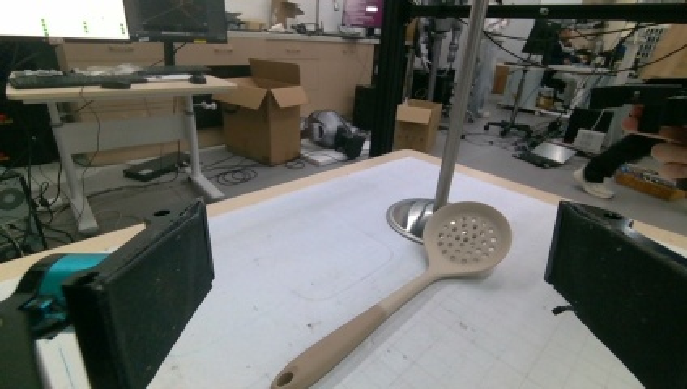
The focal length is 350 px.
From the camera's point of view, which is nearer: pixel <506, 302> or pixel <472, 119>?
pixel <506, 302>

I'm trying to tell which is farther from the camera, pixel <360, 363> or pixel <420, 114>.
pixel <420, 114>

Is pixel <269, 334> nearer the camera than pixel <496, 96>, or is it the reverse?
pixel <269, 334>

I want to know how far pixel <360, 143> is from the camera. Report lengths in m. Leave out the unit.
2.68

